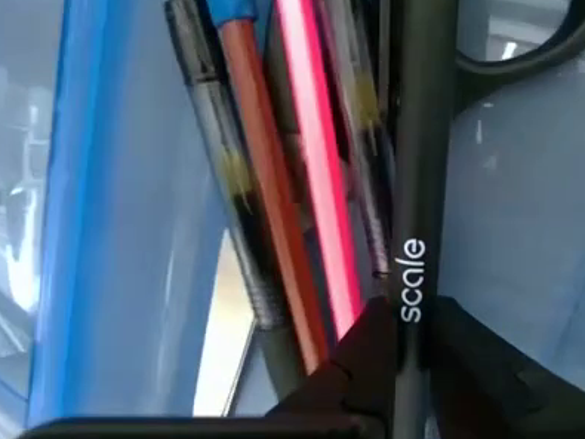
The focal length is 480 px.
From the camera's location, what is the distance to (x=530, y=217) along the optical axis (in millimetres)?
98

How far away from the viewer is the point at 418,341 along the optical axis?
0.312 ft

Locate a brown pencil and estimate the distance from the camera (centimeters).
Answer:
(262, 189), 10.8 centimeters

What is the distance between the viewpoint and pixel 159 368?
15.1cm

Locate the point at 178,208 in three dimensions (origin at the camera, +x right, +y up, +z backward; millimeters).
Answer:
(-30, 3, -136)

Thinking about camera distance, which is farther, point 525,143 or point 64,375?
point 64,375

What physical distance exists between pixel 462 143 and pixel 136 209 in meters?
0.091

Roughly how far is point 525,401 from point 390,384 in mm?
18

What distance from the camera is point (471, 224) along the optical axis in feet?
0.343

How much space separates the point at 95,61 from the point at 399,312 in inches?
4.29

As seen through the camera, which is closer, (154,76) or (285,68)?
(285,68)

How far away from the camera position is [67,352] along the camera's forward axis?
0.552ft

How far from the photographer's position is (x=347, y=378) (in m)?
0.067

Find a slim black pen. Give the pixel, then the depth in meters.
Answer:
(415,143), 0.089 meters

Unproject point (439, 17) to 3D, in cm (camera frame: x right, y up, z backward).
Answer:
(2.6, 3.6, -8.4)

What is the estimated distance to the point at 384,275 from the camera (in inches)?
3.97

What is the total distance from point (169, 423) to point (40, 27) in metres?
0.149

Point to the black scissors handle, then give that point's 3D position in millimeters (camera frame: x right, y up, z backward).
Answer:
(536, 25), at (48, 38, -89)

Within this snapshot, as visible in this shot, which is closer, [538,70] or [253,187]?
[538,70]

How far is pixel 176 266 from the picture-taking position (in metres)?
0.140

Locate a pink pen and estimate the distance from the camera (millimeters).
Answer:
[316, 159], 99 millimeters
